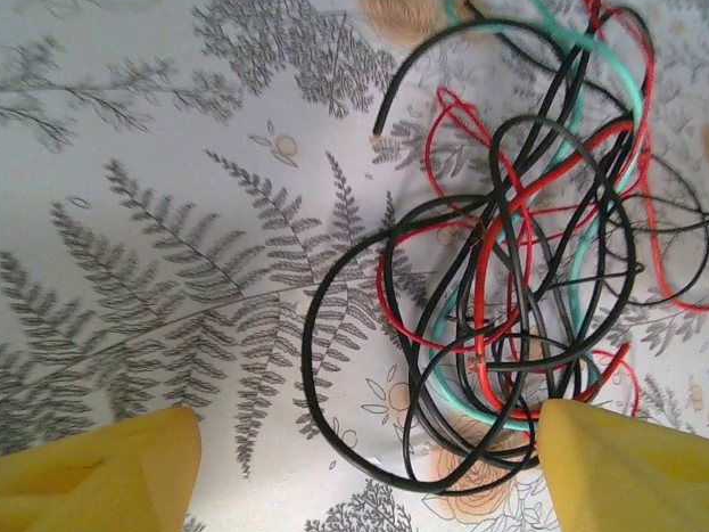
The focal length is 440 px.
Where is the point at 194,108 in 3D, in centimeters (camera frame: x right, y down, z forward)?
(-5.3, -5.2, 14.6)

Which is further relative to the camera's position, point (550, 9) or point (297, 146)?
point (550, 9)

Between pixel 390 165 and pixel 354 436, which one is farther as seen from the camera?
pixel 390 165

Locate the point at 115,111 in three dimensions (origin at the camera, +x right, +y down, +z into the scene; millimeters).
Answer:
(-73, -47, 135)

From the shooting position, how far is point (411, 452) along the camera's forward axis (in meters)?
0.160

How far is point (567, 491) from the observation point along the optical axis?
0.267 feet

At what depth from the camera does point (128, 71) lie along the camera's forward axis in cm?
13.9

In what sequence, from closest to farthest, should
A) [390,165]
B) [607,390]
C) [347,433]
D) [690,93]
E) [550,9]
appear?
[347,433] < [390,165] < [607,390] < [550,9] < [690,93]

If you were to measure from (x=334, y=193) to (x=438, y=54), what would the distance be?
0.091 metres

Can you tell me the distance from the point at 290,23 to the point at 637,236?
213 mm

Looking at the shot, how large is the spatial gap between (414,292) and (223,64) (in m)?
0.107

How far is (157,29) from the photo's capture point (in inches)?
5.72

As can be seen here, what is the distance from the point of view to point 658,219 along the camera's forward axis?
10.08 inches

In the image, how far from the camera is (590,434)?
0.242 ft

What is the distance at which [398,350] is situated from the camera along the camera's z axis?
0.165 meters

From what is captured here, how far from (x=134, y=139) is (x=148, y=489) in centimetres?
10.4

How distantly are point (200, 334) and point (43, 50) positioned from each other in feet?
0.312

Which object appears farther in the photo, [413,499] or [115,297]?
[413,499]

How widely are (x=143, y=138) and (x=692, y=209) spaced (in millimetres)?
313

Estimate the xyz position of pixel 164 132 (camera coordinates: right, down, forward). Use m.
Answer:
(-0.060, -0.042, 0.141)

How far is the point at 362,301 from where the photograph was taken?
16.2cm

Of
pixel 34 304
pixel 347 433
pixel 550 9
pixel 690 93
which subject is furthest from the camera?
pixel 690 93

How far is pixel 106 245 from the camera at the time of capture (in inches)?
5.05
